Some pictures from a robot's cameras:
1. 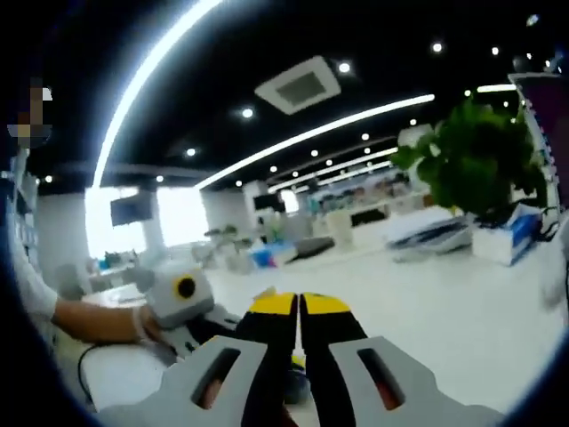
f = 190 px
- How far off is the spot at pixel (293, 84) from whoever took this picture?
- ~223.1 cm
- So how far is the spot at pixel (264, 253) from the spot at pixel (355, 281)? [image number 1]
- ~35.7 cm
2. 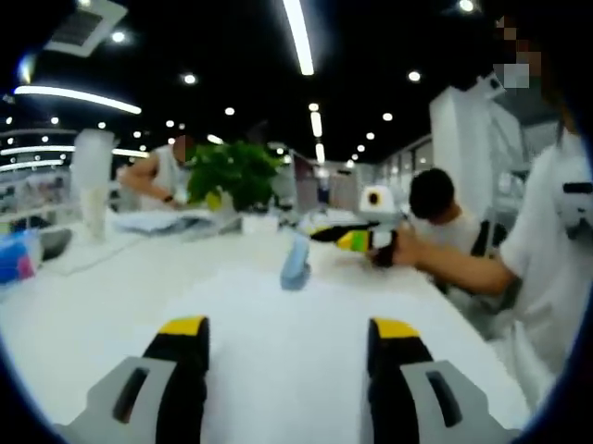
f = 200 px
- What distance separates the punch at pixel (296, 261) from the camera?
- ~22.7 cm
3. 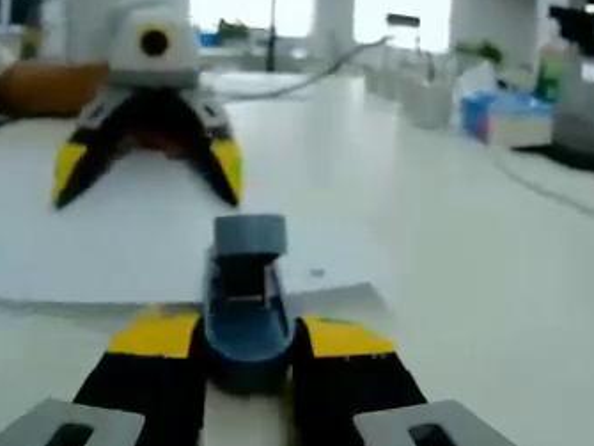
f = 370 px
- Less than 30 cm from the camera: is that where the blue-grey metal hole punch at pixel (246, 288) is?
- yes
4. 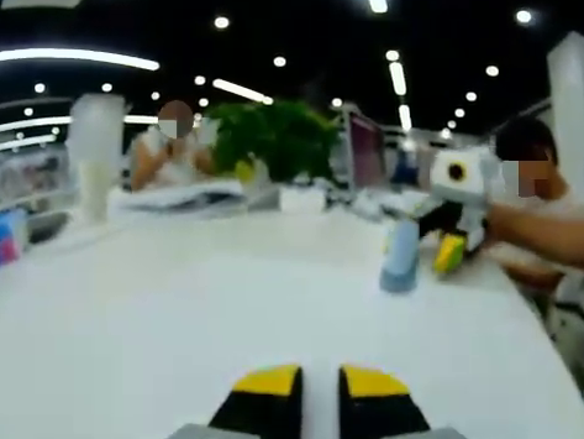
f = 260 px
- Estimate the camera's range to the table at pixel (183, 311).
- ~17.1 cm
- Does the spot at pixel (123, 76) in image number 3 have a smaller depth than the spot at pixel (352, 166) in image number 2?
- yes
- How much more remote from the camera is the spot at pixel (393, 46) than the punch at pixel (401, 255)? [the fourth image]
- ~285.4 cm
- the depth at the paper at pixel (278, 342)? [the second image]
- ~14.3 cm
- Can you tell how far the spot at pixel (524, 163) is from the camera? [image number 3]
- ~37.7 cm
